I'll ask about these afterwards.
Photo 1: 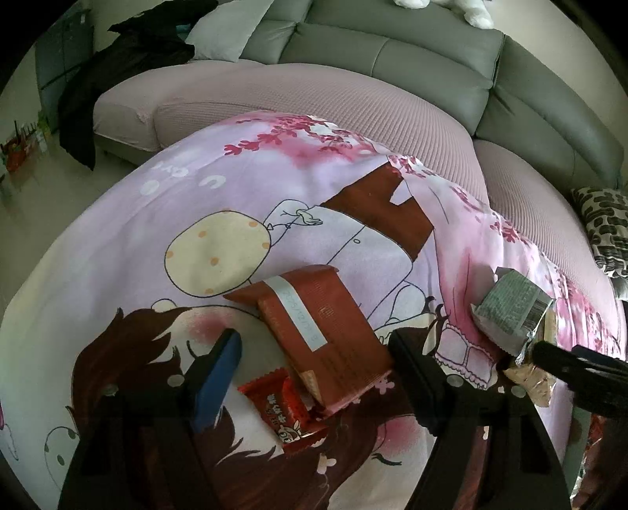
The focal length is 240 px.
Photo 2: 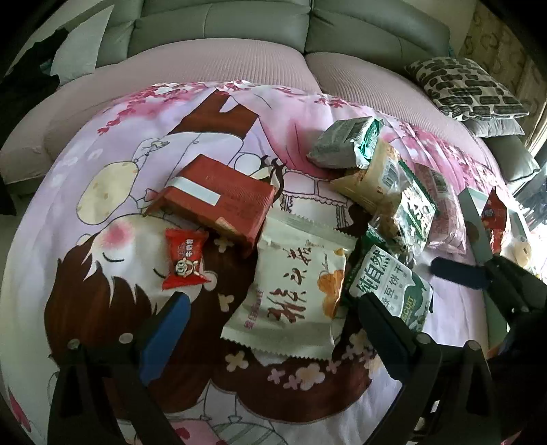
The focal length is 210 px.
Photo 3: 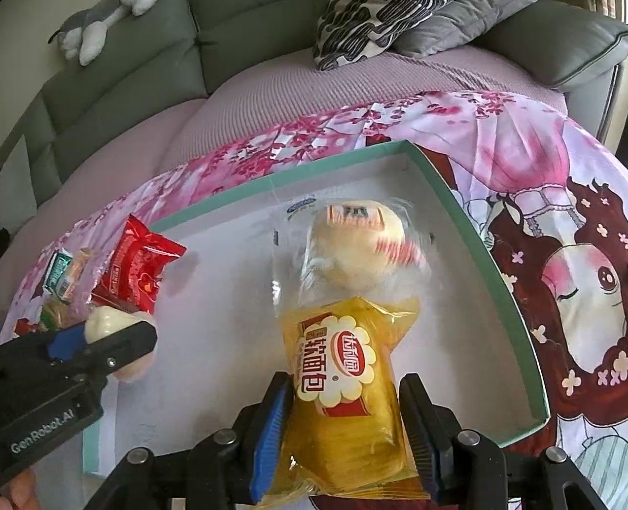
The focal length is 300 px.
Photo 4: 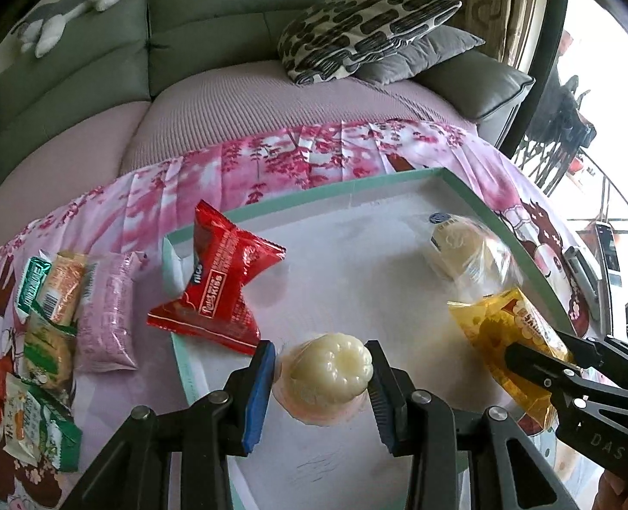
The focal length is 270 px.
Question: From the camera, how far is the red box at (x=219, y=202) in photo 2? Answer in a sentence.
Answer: The depth of the red box at (x=219, y=202) in photo 2 is 4.9 in.

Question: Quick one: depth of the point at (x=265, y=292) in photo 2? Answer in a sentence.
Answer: The point at (x=265, y=292) in photo 2 has a depth from the camera of 4.3 in.

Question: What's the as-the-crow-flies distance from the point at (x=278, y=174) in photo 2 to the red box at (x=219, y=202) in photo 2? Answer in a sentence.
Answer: The actual distance between the point at (x=278, y=174) in photo 2 and the red box at (x=219, y=202) in photo 2 is close to 2.5 in.

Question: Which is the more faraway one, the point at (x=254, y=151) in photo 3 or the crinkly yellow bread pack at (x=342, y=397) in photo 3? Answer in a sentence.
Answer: As for the point at (x=254, y=151) in photo 3 and the crinkly yellow bread pack at (x=342, y=397) in photo 3, the farther away is the point at (x=254, y=151) in photo 3.

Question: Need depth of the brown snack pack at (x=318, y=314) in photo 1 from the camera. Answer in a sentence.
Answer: The depth of the brown snack pack at (x=318, y=314) in photo 1 is 4.3 in.

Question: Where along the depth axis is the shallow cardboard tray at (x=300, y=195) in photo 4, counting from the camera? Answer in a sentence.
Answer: The shallow cardboard tray at (x=300, y=195) in photo 4 is at a depth of 8.7 in.

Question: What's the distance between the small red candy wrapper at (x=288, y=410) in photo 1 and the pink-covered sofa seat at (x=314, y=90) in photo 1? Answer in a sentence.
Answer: The distance from the small red candy wrapper at (x=288, y=410) in photo 1 to the pink-covered sofa seat at (x=314, y=90) in photo 1 is 20.8 in.

